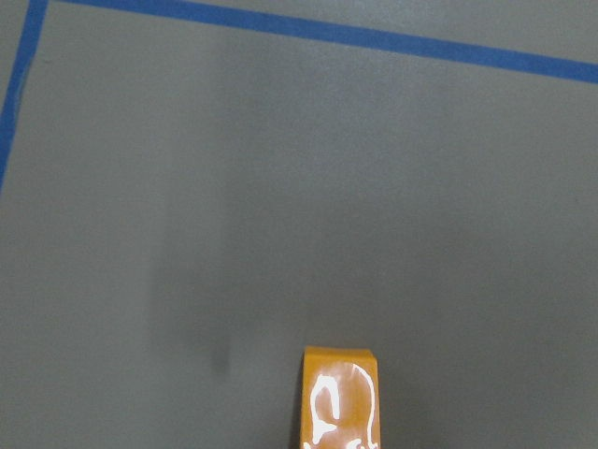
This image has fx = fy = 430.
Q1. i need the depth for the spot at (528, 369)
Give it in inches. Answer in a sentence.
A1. The spot at (528, 369) lies at roughly 8.0 in from the camera.

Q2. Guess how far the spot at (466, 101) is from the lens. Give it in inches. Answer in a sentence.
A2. Seen from the camera, the spot at (466, 101) lies at a depth of 8.5 in.

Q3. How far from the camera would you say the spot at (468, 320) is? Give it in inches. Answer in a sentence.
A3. The camera is separated from the spot at (468, 320) by 8.1 in.

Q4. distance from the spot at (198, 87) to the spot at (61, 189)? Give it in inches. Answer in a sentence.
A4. A string stretched from the spot at (198, 87) to the spot at (61, 189) would measure 3.3 in.

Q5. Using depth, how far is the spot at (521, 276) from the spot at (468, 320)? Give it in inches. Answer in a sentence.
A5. As the crow flies, the spot at (521, 276) to the spot at (468, 320) is 1.3 in.

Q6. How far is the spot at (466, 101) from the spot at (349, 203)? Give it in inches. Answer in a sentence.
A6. The vector from the spot at (466, 101) to the spot at (349, 203) has a length of 3.1 in.

